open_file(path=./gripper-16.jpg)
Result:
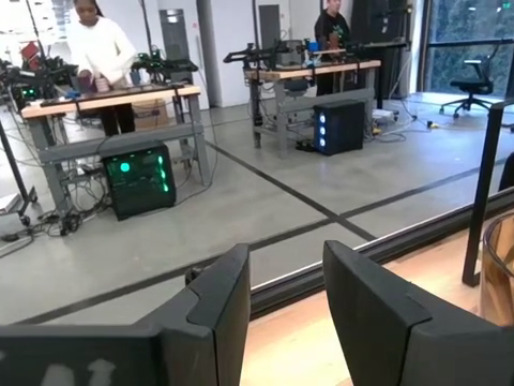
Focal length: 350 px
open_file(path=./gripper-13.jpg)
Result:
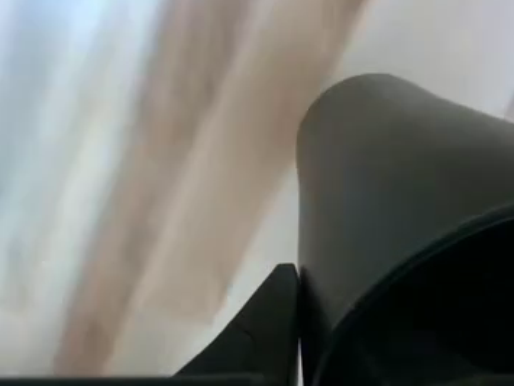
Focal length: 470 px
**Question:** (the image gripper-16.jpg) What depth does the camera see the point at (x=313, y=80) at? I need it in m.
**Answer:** 3.58

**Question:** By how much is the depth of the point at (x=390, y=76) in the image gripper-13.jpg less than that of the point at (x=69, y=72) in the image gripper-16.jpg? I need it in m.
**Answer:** 2.37

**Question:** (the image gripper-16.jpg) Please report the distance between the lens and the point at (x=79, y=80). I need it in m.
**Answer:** 2.60

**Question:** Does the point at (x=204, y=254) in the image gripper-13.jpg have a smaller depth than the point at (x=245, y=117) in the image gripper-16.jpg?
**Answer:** Yes

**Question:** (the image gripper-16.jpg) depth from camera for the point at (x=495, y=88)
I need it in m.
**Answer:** 4.47

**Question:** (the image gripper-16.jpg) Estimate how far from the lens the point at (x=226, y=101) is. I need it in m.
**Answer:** 5.90

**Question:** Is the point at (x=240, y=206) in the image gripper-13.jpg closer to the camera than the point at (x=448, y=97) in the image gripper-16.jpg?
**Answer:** Yes

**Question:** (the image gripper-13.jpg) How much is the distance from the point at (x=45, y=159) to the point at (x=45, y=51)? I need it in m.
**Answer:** 0.05

